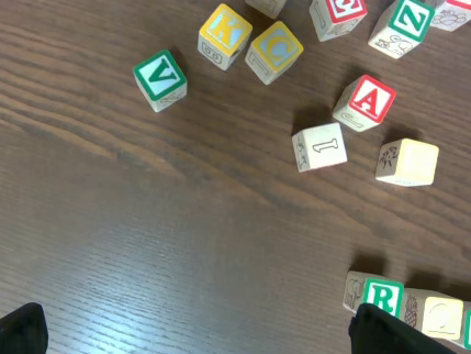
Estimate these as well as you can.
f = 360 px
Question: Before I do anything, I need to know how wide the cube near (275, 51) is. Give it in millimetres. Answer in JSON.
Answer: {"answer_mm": 39}

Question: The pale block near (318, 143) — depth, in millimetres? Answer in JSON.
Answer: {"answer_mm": 265}

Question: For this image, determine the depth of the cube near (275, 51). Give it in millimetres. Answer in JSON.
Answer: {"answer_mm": 265}

